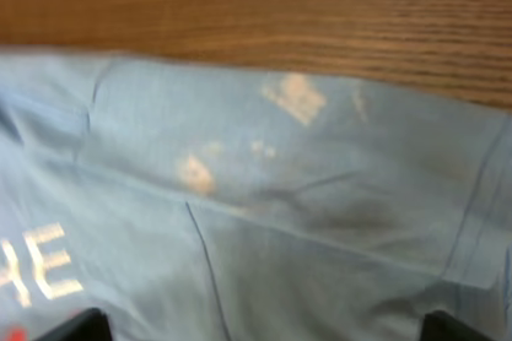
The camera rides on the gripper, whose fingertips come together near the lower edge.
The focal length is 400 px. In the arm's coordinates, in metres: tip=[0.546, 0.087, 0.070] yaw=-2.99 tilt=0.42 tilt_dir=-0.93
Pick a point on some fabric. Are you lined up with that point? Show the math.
Fabric: at (271, 210)
Going straight down, the gripper lands at: (301, 257)
Error right in the image: about -0.013 m
Error up in the image: about 0.020 m
Image right, in the arm's axes = (cos(yaw), sin(yaw)) = (cos(-2.99), sin(-2.99)) = (-0.989, -0.151)
Image up, in the arm's axes = (-sin(yaw), cos(yaw)) = (0.151, -0.989)
Move = error right * image right + error up * image up = -0.013 * (-0.989, -0.151) + 0.020 * (0.151, -0.989) = (0.016, -0.018) m
New position = tip + move = (0.546, 0.087) + (0.016, -0.018) = (0.562, 0.069) m
Length of the move = sqrt(0.016^2 + (-0.018)^2) = 0.024 m
Lined up (within 0.02 m)? 0.024 >= 0.02, so no
